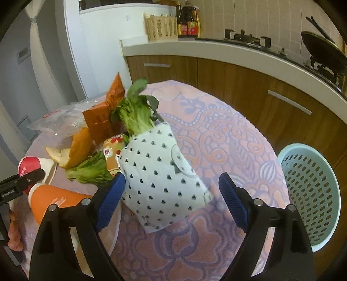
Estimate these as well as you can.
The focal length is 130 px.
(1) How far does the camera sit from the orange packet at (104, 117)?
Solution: 151 millimetres
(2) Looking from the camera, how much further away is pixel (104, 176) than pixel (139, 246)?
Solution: 43 millimetres
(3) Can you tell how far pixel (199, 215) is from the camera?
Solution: 117 millimetres
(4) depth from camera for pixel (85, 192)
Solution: 140 millimetres
